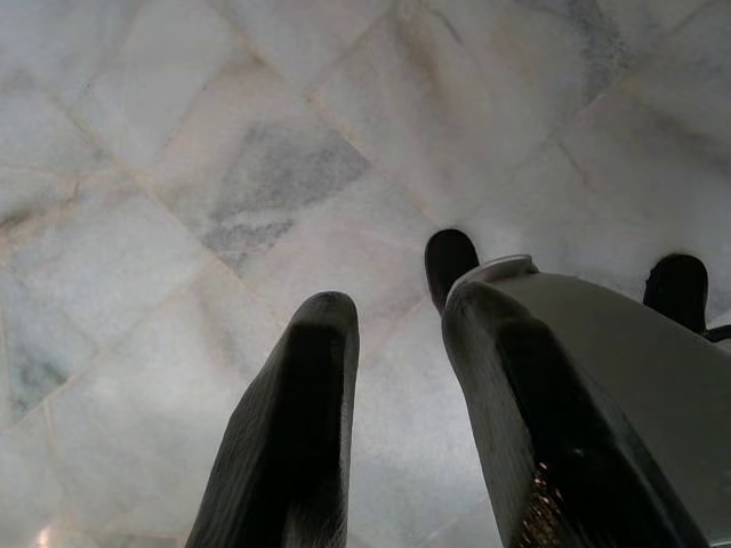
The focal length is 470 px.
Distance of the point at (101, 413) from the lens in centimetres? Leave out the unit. 71.8
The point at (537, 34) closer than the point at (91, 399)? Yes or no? Yes
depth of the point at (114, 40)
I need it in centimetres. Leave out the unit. 68.0
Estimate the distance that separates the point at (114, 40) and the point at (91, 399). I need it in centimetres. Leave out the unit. 54.5
